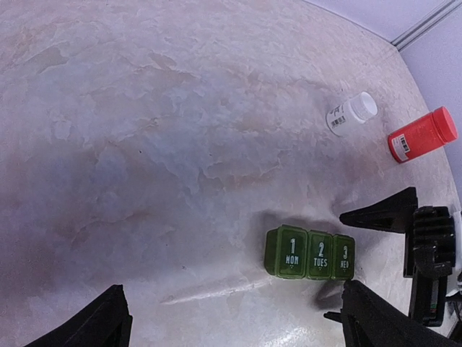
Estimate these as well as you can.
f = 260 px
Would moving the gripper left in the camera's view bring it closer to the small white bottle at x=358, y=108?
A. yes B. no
B.
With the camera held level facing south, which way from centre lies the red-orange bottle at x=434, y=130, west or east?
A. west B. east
A.
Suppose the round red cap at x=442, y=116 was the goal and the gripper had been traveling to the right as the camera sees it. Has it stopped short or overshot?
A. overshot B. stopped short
B.
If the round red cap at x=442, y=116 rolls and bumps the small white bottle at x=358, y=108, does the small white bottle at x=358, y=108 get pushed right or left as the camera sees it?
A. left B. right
A.
